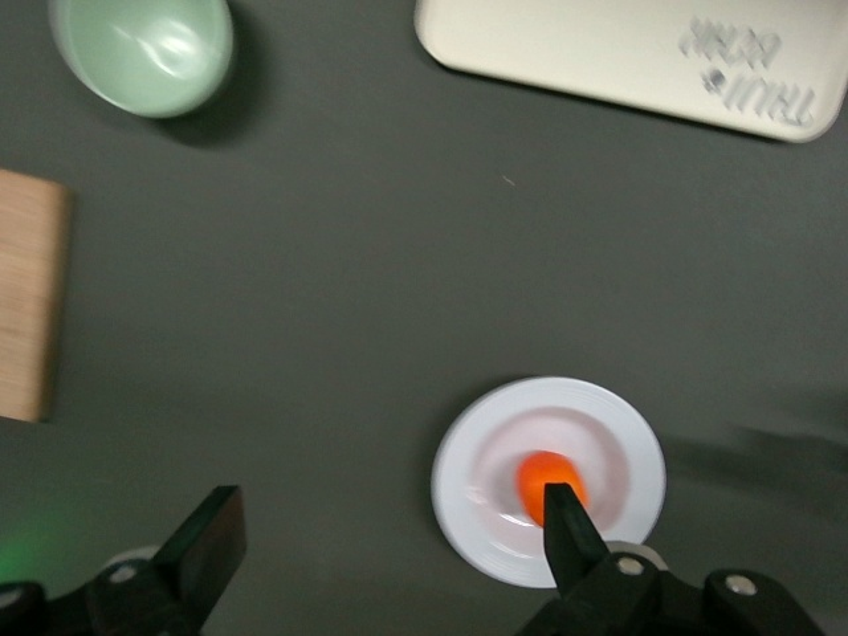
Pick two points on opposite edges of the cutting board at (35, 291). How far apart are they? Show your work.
True span ~ 23.8 cm
Edges: (35, 178), (35, 420)
Span in the image = 420 - 178 = 242 px
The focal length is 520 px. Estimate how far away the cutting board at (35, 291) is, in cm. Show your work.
Distance from the camera = focal length * true span / span in the image = 520 * 23.8 / 242 = 51.1 cm
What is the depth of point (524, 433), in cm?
50.7
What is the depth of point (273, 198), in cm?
48.1
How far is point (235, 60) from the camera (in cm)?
43.7
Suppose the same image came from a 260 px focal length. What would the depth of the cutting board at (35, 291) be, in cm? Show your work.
Distance from the camera = focal length * true span / span in the image = 260 * 23.8 / 242 = 25.6 cm
